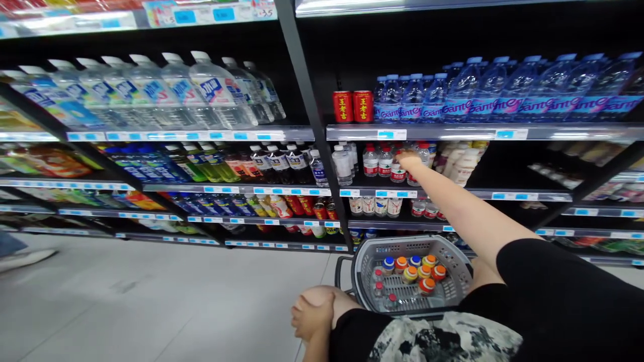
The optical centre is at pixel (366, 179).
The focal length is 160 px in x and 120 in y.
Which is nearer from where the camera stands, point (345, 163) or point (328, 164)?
point (328, 164)

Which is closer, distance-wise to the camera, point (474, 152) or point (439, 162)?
point (474, 152)

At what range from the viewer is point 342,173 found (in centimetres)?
59.0

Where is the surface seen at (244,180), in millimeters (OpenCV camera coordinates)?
(-556, 8, 727)

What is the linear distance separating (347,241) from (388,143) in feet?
2.501

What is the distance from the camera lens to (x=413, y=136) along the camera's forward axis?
0.557 metres

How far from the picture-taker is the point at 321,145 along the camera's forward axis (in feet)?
1.561

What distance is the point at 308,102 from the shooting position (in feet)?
1.280

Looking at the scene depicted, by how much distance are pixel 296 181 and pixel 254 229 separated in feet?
3.277

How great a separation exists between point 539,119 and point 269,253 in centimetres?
169.9

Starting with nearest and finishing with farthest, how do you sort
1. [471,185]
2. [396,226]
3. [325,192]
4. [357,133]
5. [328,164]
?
[357,133]
[328,164]
[325,192]
[396,226]
[471,185]

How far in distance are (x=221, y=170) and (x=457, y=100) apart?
92.3cm

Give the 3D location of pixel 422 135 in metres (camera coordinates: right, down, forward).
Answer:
(0.193, -0.200, 0.550)

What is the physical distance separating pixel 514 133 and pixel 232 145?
0.983 metres

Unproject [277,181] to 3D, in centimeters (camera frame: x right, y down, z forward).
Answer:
(-36.8, 1.0, 66.3)

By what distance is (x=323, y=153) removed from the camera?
1.628ft

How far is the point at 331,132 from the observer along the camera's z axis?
46.5cm

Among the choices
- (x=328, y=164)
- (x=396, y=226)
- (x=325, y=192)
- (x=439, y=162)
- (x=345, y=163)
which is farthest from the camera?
(x=396, y=226)

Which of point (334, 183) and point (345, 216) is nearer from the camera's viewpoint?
point (334, 183)

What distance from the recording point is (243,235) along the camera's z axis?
48.82 inches

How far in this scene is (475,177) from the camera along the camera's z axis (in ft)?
3.979

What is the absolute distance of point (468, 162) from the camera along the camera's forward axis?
54.3 cm

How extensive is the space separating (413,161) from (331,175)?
0.280 metres
